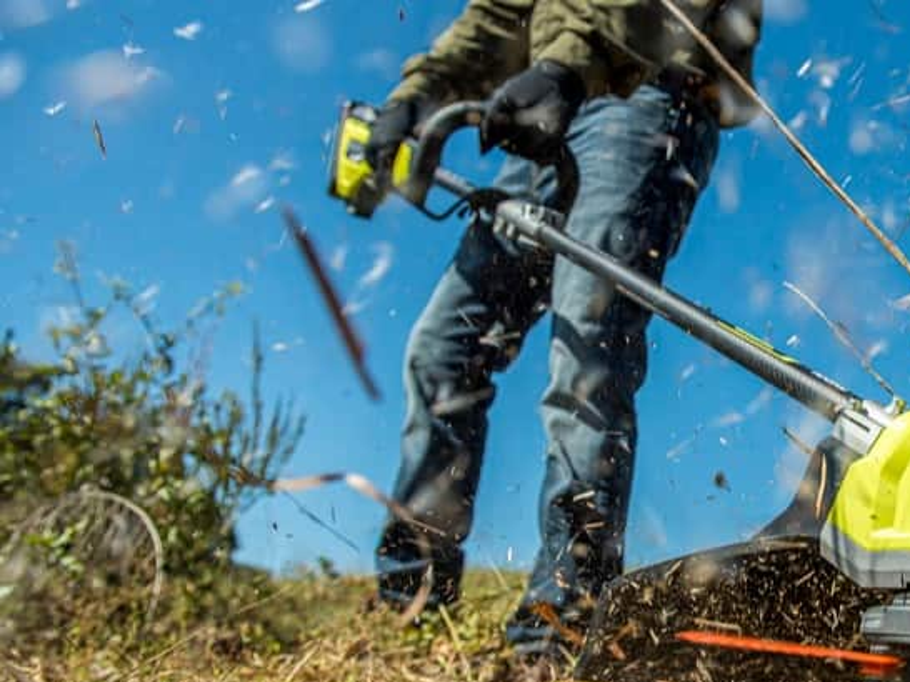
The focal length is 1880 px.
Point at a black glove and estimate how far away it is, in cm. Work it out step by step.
Pixel: (534, 112)
Edges: (482, 150), (574, 70)
Apparent span = √((574 - 482)² + (150 - 70)²) = 122 px
Physical span ≈ 15.5 cm
Distance = focal length · physical span / apparent span = 1880 · 15.5 / 122 = 238.9 cm
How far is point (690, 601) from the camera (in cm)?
185.4
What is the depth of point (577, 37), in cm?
244.5
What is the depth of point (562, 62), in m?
2.432
